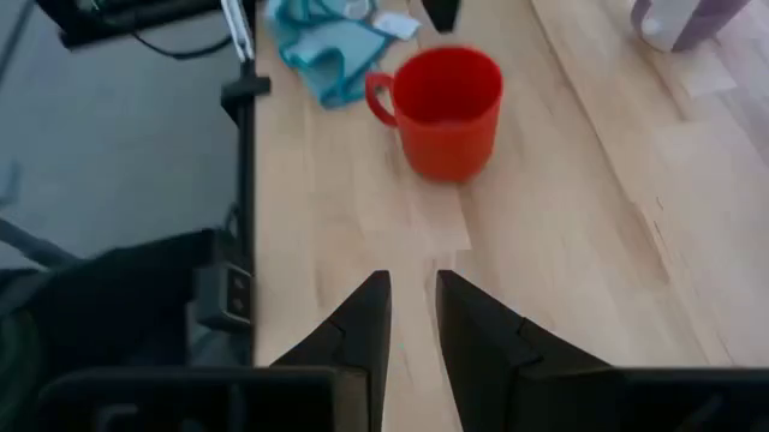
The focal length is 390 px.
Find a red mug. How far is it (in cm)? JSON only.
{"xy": [445, 88], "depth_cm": 34.2}
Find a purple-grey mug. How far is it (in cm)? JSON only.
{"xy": [674, 23], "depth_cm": 34.9}
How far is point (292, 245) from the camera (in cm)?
36.6
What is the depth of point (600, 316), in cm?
29.7
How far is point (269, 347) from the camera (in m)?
0.33
